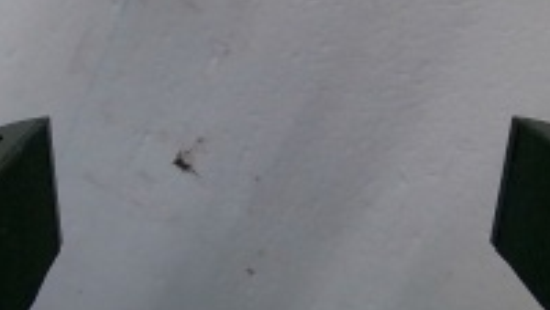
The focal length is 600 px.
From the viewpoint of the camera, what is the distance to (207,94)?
196 mm

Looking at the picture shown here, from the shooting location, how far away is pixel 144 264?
206mm

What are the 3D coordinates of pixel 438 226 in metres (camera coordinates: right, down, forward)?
(0.052, 0.023, 0.196)

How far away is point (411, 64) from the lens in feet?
0.623

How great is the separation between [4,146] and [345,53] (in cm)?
12.5

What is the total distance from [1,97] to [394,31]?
0.135 m

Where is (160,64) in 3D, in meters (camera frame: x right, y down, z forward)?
(-0.038, -0.030, 0.196)

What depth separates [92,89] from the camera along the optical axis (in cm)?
19.9

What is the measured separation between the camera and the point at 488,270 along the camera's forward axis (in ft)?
0.647

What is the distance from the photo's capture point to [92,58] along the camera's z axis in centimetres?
19.8

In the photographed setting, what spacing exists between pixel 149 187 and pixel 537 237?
13.3cm

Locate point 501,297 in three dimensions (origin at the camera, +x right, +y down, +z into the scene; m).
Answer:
(0.072, 0.046, 0.198)

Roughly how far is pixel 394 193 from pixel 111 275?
101mm

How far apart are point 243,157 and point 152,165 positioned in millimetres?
31

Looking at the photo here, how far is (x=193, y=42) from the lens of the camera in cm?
19.4

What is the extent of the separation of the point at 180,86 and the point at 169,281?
68 mm

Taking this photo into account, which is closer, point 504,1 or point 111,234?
point 504,1

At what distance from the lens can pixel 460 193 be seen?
194mm

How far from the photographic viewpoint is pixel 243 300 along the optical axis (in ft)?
0.672
